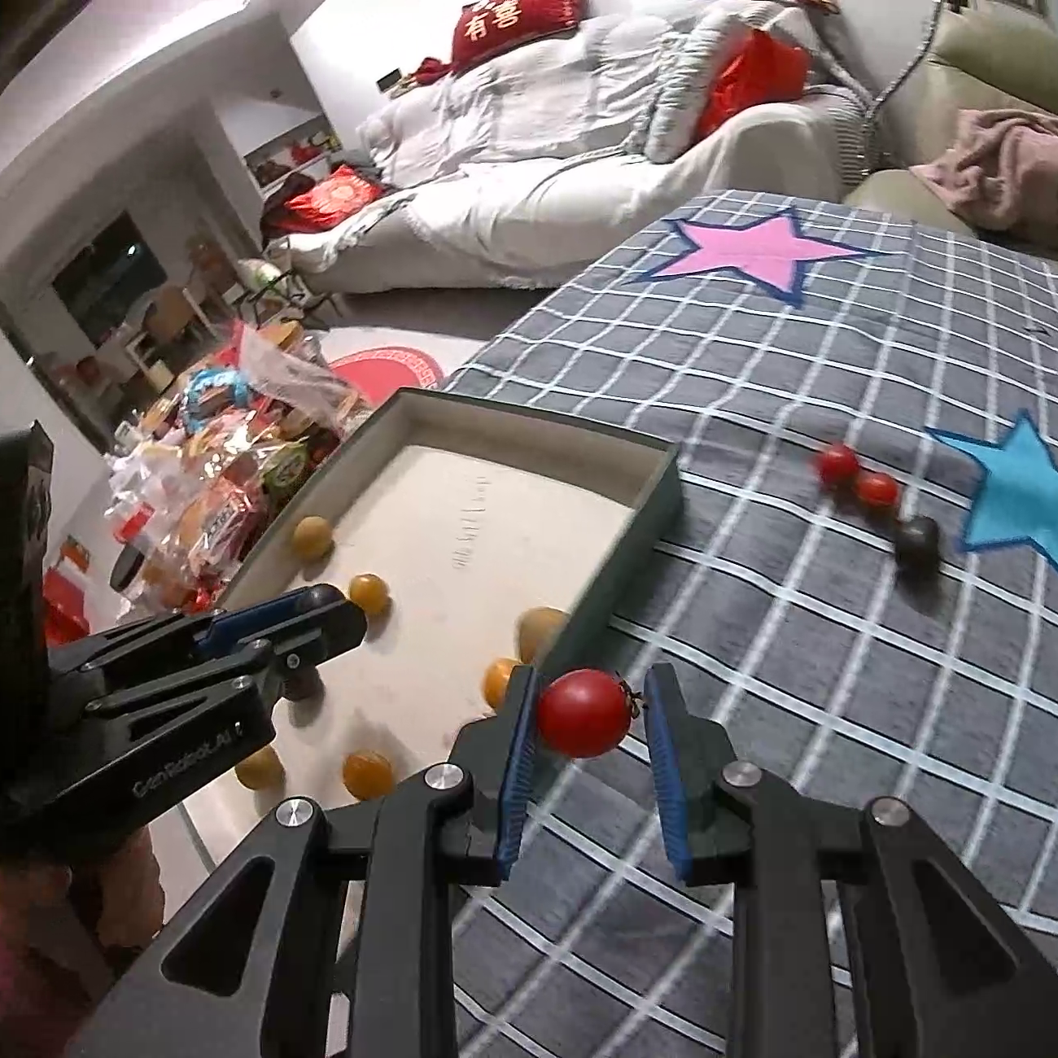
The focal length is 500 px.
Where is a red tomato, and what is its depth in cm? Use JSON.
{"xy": [585, 710], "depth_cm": 10.9}
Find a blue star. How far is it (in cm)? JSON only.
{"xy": [1015, 497], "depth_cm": 18.1}
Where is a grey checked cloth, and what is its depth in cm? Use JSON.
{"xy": [562, 968], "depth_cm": 13.7}
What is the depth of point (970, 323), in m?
0.262
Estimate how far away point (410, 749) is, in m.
0.199
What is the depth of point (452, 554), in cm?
25.5
